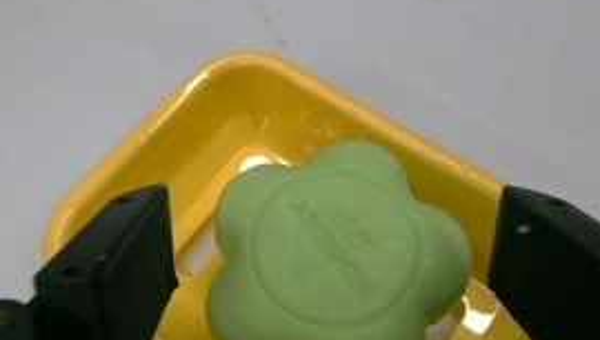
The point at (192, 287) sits 0.14 m from the camera.
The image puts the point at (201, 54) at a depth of 0.20 m.
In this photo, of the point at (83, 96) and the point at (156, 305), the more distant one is the point at (83, 96).
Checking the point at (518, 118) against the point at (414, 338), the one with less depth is the point at (414, 338).
